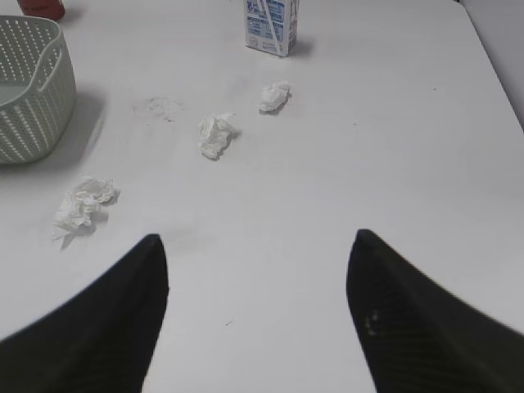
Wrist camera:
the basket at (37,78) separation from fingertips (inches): 13.1
